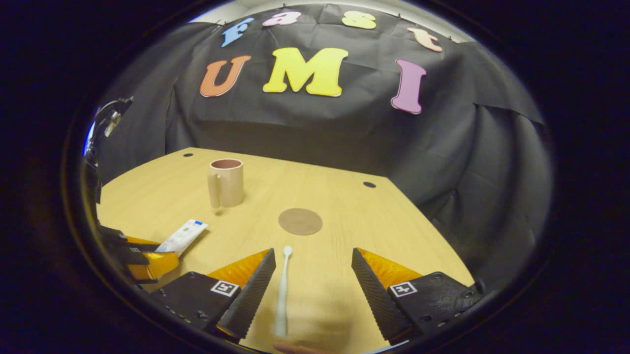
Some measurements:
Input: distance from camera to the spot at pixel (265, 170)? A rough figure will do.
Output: 22 inches
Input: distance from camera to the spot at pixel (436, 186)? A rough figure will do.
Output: 25 inches
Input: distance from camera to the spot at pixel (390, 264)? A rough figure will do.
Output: 4 inches
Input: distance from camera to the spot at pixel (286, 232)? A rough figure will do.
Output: 11 inches
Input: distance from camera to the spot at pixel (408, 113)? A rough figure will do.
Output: 22 inches
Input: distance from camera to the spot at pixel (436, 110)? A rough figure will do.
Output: 20 inches
